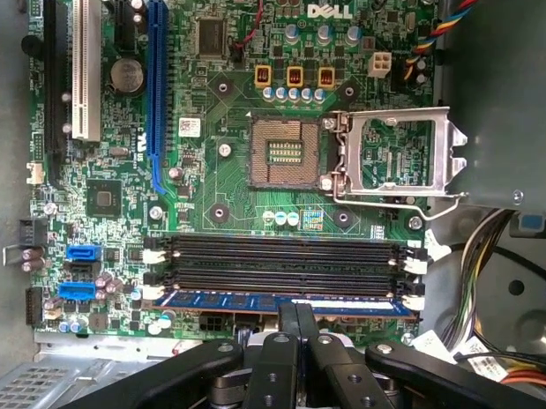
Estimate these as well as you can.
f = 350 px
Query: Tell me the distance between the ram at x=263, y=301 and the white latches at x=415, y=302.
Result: 8.5 centimeters
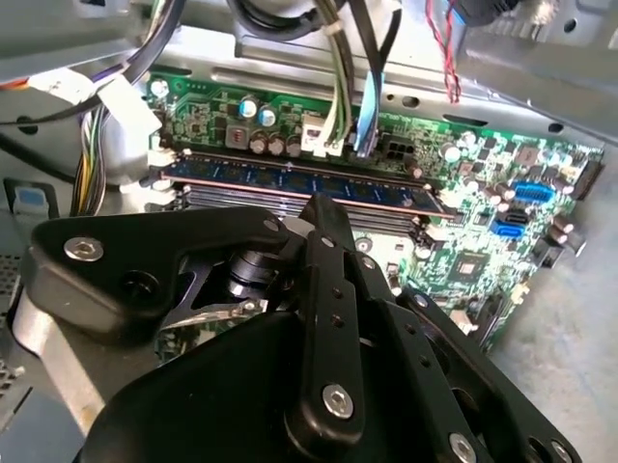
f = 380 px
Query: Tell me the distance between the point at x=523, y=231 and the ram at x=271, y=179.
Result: 15.5 centimeters
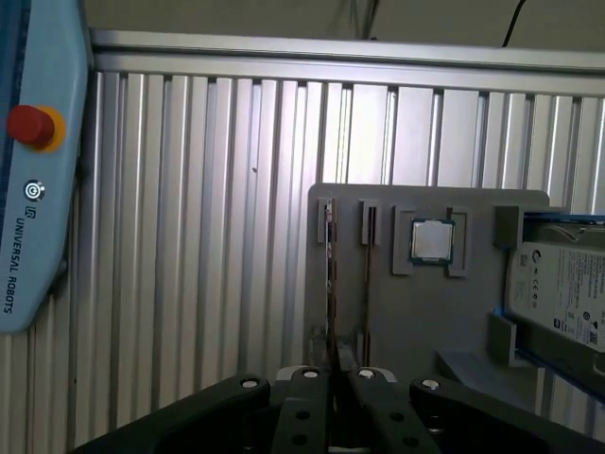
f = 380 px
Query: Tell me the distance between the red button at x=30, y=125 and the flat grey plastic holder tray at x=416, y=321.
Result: 34.3 centimeters
